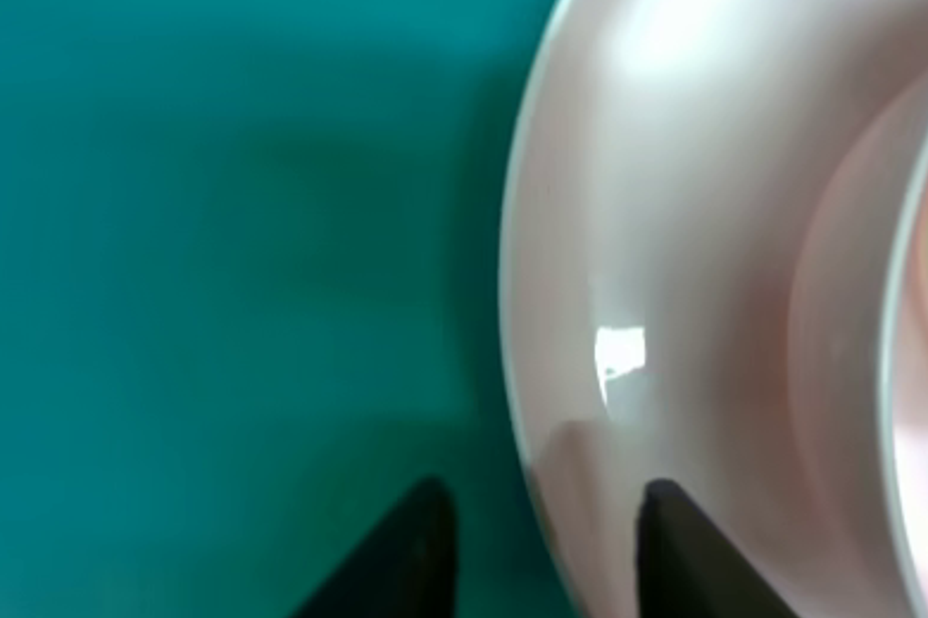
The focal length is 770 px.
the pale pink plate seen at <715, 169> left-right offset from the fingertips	right 2.7 centimetres
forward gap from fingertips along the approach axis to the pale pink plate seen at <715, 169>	4.4 centimetres
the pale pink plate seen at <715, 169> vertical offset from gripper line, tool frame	up 3.0 centimetres
